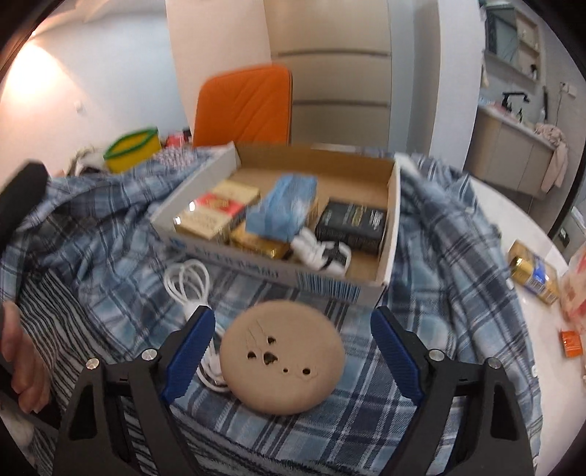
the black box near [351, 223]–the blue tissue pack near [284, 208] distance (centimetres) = 6.6
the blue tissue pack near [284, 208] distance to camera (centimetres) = 18.1
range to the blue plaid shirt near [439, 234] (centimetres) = 18.5
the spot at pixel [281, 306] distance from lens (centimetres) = 15.3
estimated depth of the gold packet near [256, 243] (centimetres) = 19.9
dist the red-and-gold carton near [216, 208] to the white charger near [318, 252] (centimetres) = 11.5
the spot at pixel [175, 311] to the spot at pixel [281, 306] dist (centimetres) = 10.2
